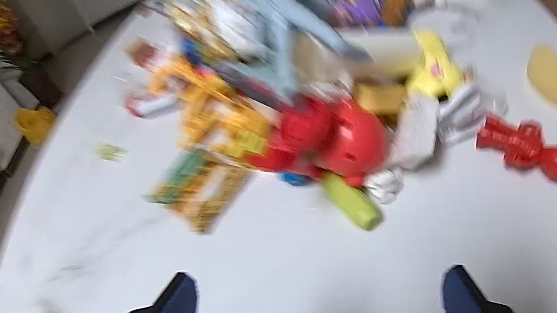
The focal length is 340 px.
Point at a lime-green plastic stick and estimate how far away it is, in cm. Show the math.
Pixel: (357, 205)
Edges: (325, 174), (377, 225)
Size in the image = √((377 − 325)² + (225 − 174)²) = 73 px
True size ≈ 5.3 cm
Depth = focal length × true size / size in the image = 340 × 5.3 / 73 = 24.7 cm
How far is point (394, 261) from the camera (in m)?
0.220
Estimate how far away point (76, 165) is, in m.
0.375
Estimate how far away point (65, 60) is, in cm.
287.8
